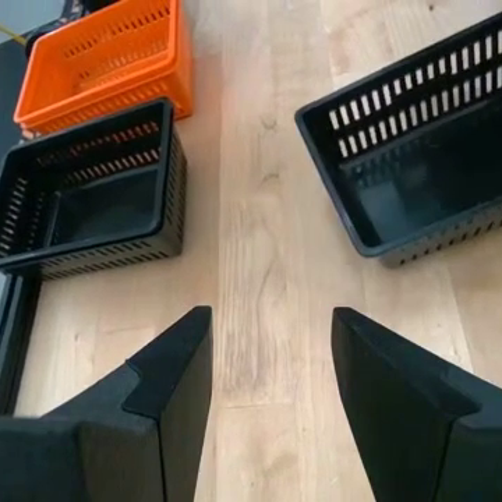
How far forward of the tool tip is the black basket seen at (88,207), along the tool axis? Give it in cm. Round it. 28 cm
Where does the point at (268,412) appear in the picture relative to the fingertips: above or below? Below
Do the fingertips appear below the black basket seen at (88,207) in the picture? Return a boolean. True
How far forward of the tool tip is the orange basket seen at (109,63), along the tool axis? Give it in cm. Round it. 41 cm
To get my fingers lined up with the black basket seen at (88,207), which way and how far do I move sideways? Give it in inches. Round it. Left by 5 in
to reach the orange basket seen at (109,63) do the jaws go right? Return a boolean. False
